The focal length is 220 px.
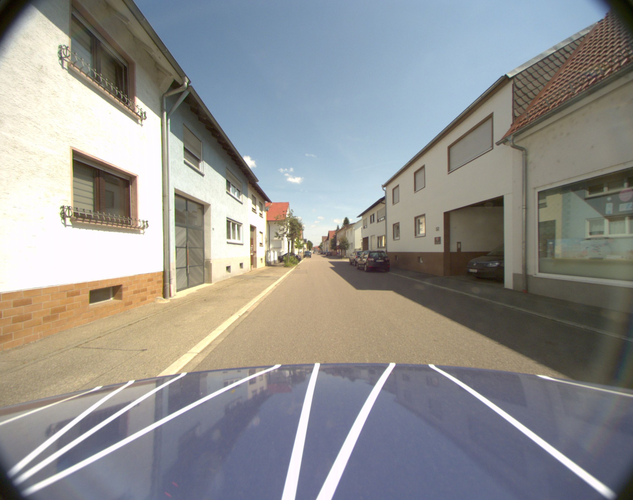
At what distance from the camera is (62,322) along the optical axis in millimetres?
4036

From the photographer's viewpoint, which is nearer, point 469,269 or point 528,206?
point 528,206

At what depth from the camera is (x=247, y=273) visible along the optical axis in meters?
15.6

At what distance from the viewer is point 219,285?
1034 centimetres

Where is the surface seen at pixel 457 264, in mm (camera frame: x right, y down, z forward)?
(7357, 620, 11682)

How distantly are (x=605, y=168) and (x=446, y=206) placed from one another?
6.17m

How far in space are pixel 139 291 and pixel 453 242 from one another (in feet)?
43.7

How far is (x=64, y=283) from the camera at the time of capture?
13.5 ft

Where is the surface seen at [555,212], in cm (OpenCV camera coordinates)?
(733, -124, 684)

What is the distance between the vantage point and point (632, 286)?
4.88m

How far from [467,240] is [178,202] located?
13.8m

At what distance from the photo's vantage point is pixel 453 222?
11.7m

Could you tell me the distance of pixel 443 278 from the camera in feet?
37.9

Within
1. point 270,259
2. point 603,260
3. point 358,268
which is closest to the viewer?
point 603,260

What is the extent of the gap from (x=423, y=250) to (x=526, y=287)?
270 inches

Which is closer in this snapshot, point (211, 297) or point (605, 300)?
point (605, 300)

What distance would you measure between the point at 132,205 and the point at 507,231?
11626 millimetres

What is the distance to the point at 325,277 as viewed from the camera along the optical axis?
1380cm

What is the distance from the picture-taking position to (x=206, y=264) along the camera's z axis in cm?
992

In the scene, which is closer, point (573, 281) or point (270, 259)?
point (573, 281)

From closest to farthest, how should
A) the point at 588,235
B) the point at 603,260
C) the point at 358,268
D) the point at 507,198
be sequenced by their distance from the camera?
1. the point at 603,260
2. the point at 588,235
3. the point at 507,198
4. the point at 358,268

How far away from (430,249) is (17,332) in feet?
48.5

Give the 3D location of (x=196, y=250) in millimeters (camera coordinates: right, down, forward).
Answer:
(-5076, -72, 9285)
